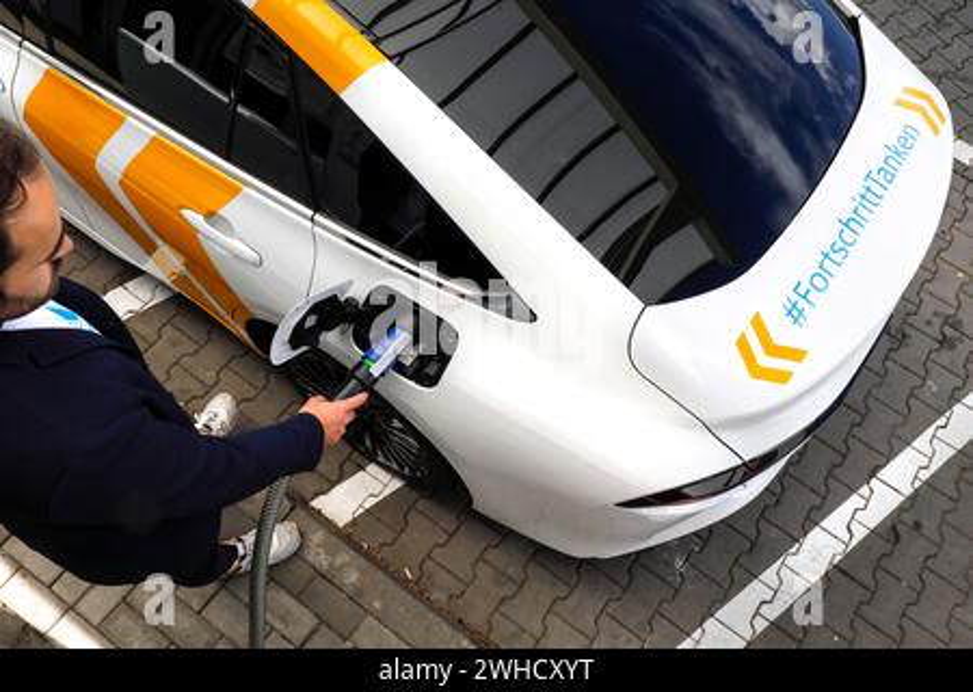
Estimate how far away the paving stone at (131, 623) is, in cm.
308.4
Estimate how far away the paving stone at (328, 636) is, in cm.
313.3
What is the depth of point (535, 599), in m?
3.236
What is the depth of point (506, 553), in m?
3.312
